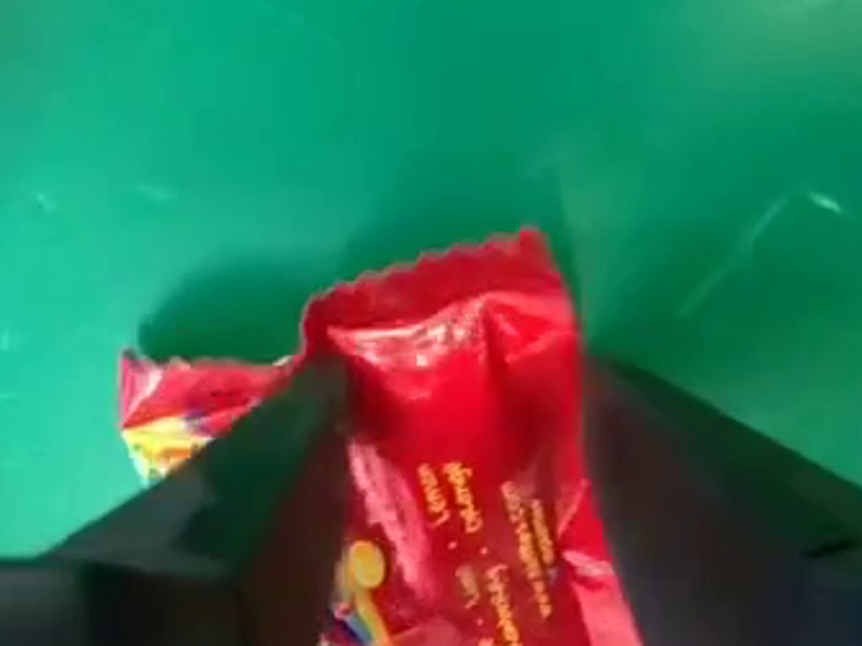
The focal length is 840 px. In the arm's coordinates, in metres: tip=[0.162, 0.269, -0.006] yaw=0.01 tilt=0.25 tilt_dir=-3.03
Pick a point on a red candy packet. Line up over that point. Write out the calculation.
Red candy packet: pixel (436, 423)
Where the gripper would land: (478, 394)
Error right in the picture ≈ -0.002 m
Error up in the picture ≈ 0.004 m
Picture right, in the arm's axes = (cos(yaw), sin(yaw)) = (cos(0.01), sin(0.01)) = (1.000, 0.010)
Picture up, in the arm's axes = (-sin(yaw), cos(yaw)) = (-0.010, 1.000)
Move = error right * picture right + error up * picture up = -0.002 * (1.000, 0.010) + 0.004 * (-0.010, 1.000) = (-0.002, 0.004) m
New position = tip + move = (0.162, 0.269) + (-0.002, 0.004) = (0.160, 0.273) m
Length of the move = sqrt((-0.002)^2 + 0.004^2) = 0.004 m
Lined up before the move (within 0.02 m)? 0.004 < 0.02, so yes
